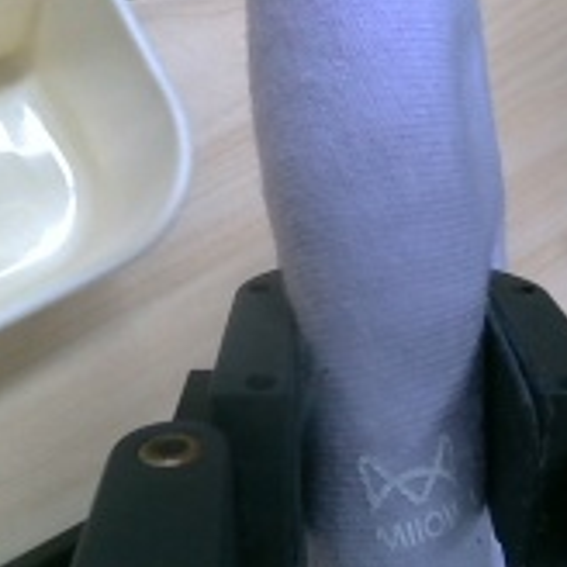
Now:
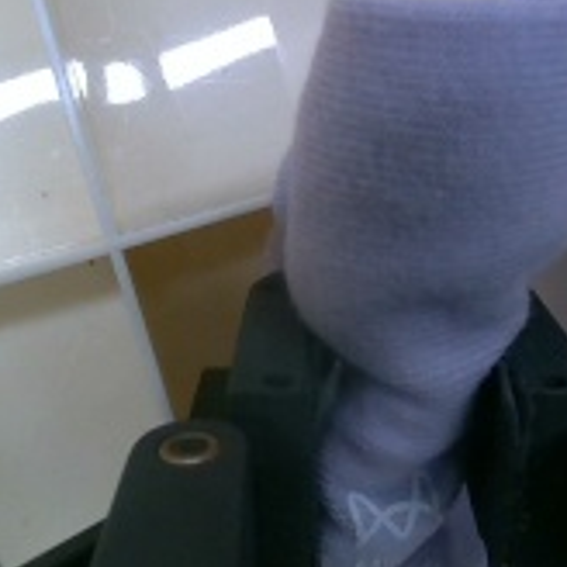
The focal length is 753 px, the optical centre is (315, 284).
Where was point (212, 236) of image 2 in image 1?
out of view
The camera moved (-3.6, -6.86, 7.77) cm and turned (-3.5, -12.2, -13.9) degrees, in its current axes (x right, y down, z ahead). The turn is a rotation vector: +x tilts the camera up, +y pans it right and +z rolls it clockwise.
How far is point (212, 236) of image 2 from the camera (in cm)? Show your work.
Same point in image 1: out of view, so can't triangulate
Estimated depth ≈ 13.0 cm
